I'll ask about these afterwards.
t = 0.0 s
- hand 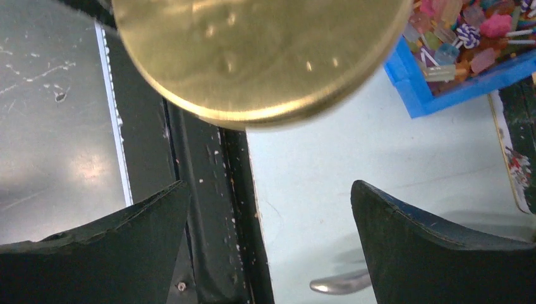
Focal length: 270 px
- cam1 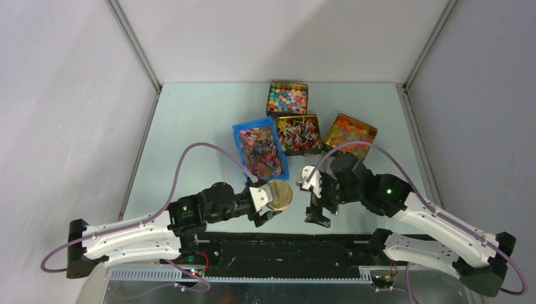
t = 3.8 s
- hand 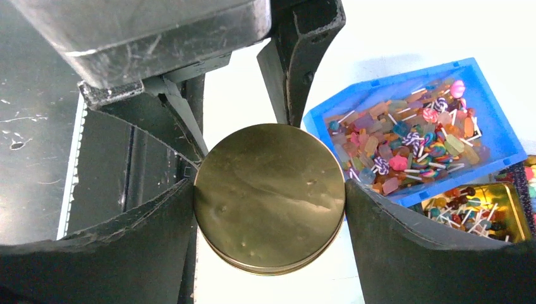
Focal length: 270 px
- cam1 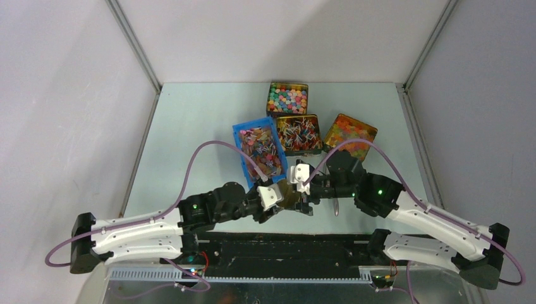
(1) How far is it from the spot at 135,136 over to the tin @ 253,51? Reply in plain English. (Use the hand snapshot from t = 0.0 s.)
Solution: Roughly 30.5cm.
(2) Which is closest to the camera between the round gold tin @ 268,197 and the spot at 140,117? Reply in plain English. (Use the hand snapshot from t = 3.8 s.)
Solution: That would be the spot at 140,117.
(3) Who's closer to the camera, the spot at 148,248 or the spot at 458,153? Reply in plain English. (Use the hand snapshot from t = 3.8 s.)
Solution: I'd say the spot at 148,248.
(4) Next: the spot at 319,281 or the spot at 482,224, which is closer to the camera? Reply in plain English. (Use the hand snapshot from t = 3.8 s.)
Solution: The closer one is the spot at 319,281.
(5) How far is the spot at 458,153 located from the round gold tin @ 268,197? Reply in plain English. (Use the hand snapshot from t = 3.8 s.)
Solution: It comes to 33.7cm.
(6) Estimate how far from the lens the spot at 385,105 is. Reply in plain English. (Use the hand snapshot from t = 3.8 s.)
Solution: The camera is 40.3cm from the spot at 385,105.
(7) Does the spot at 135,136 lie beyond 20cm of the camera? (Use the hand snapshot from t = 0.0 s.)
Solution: Yes.
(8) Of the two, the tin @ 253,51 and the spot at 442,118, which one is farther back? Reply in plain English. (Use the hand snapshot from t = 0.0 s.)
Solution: My answer is the spot at 442,118.
